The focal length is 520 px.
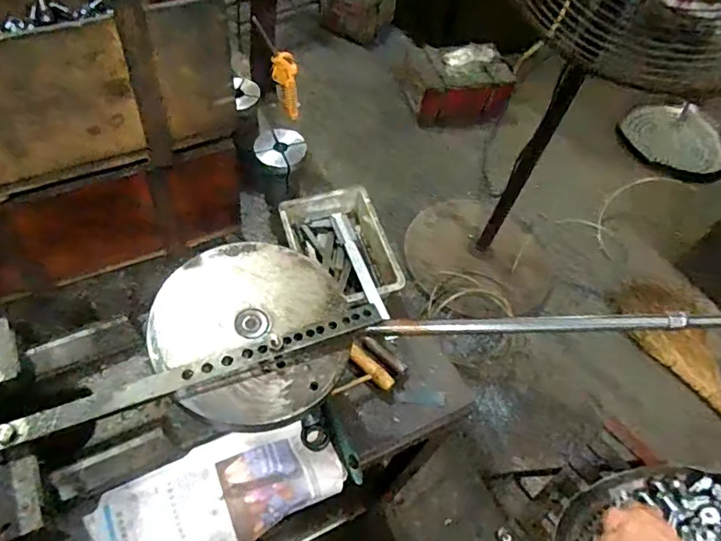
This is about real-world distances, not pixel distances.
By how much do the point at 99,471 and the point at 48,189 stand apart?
0.287m

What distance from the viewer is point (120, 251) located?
0.630 metres

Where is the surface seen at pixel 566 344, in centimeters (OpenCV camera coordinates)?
(57.0, 20.7, 149.8)

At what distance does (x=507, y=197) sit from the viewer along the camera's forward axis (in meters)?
1.437

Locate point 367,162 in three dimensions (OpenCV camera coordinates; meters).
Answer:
(0.025, -0.409, 1.972)

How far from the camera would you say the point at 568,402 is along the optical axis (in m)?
1.430

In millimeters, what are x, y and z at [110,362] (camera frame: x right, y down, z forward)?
(-242, 89, 480)

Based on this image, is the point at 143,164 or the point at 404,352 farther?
the point at 404,352

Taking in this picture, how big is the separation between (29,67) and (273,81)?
47.5 centimetres

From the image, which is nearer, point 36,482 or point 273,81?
point 36,482

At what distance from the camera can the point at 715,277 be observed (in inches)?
65.48

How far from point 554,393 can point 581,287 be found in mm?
400

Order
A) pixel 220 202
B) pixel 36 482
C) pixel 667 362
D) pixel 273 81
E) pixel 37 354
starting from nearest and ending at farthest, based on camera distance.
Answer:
pixel 36 482, pixel 37 354, pixel 220 202, pixel 273 81, pixel 667 362

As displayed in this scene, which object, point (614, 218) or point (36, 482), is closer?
point (36, 482)

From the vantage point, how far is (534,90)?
2.181 meters

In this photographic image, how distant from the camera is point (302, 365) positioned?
468 millimetres

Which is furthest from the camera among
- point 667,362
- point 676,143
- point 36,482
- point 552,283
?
point 676,143

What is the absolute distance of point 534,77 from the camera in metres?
2.185

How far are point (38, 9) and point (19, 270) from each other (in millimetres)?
302

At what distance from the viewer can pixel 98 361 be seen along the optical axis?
18.74 inches

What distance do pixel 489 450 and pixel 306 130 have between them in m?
1.205

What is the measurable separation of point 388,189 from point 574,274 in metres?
0.727

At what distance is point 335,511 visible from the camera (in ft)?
3.489
